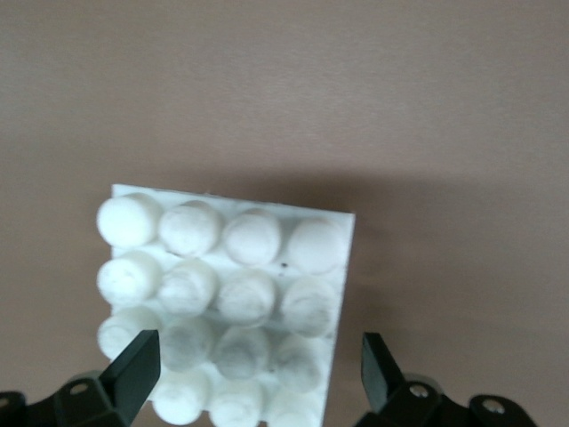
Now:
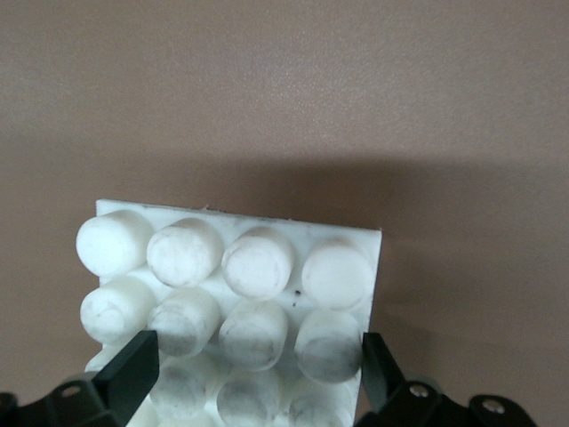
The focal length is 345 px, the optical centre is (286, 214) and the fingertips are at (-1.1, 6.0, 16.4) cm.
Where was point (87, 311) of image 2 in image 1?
[104, 278]
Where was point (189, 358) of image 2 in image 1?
[192, 317]
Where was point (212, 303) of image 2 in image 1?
[212, 274]
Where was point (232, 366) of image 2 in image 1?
[227, 326]
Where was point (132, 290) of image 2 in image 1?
[144, 261]
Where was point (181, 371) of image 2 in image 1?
[185, 330]
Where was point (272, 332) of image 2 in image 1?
[263, 294]
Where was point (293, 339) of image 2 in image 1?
[280, 301]
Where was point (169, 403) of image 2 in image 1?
[174, 357]
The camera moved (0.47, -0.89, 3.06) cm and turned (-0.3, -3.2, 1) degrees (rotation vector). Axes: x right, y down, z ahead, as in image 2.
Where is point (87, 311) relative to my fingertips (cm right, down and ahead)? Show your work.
Match in image 1: (104, 278)
Lens distortion: small
With the camera's turn undone = (104, 278) rotated by (0.3, 3.2, -1) degrees = (129, 277)
Parallax in x = 129 - 87 = 42 px
Pixels from centre = 129 - 286 = -157 px
Depth = (focal length * move right - pixels from centre * move ahead) / parallax = (345 * 0.47 - (-157) * 3.06) / 42 = (162.15 - (-480.42)) / 42 = 642.57 / 42 = 15.3 cm
Right of the camera = (x - centre x) * depth / focal length = (87 - 286) * 15.3 / 345 = -8.8 cm
Down from the camera = (y - centre y) * depth / focal length = (311 - 214) * 15.3 / 345 = 4.3 cm
Offset = (right, down, depth) - fingertips = (-8.8, 4.3, 15.3) - (-1.1, 6.0, 16.4) = (-7.7, -1.7, -1.1) cm
Between the fingers? no
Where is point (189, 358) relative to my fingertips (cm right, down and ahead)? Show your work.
Match in image 1: (192, 317)
Lens distortion: small
With the camera's turn undone = (192, 317) rotated by (0.3, 3.2, -1) degrees = (214, 315)
Parallax in y = 315 - 358 = -43 px
Pixels from centre = 315 - 214 = 101 px
Depth = (focal length * move down - pixels from centre * move ahead) / parallax = (345 * (-0.89) - 101 * 3.06) / (-43) = (-307.05 - 309.06) / (-43) = -616.11 / (-43) = 14.3 cm
Right of the camera = (x - centre x) * depth / focal length = (189 - 286) * 14.3 / 345 = -4.0 cm
Down from the camera = (y - centre y) * depth / focal length = (358 - 214) * 14.3 / 345 = 6.0 cm
Offset = (right, down, depth) - fingertips = (-4.0, 6.0, 14.3) - (-1.1, 6.0, 16.4) = (-2.9, 0.0, -2.1) cm
Between the fingers? maybe
